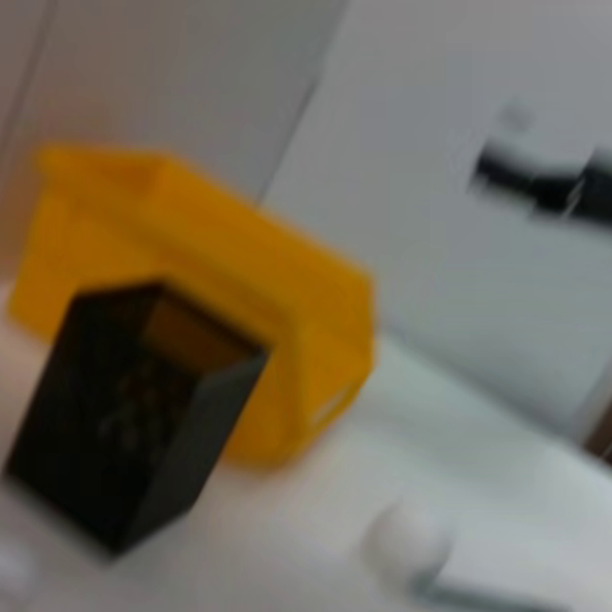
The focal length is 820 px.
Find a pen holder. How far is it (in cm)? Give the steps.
Position in the image: (132, 411)
Edge pixels: (72, 524), (185, 298)
Size in pixels = √((185 − 72)² + (524 − 298)²) = 253 px
Actual size ≈ 12.1 cm
Depth = focal length × actual size ÷ size in pixels = 820 × 12.1 ÷ 253 = 39.2 cm
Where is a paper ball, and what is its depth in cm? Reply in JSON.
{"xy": [407, 541], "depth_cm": 46.2}
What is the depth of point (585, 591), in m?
0.573
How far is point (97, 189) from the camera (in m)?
0.469
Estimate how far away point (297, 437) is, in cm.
47.2
